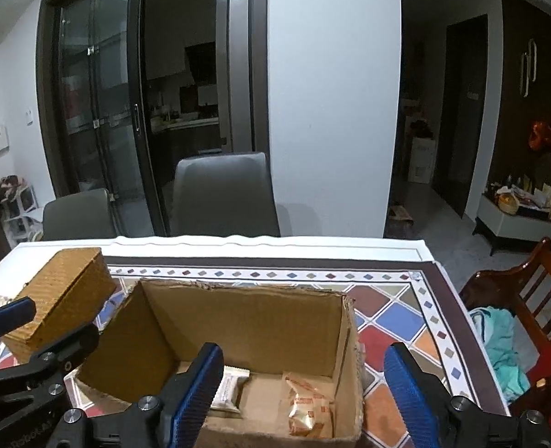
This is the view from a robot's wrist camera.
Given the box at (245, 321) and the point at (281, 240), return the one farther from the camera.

The point at (281, 240) sits farther back.

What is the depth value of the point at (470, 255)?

The point at (470, 255) sits about 1.80 meters away.

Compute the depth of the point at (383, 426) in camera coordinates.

0.25 meters from the camera.

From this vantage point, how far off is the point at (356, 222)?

Approximately 1.46 meters.

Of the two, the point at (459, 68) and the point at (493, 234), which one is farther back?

Looks like the point at (459, 68).

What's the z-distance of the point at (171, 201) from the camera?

It's 2.69 meters away.

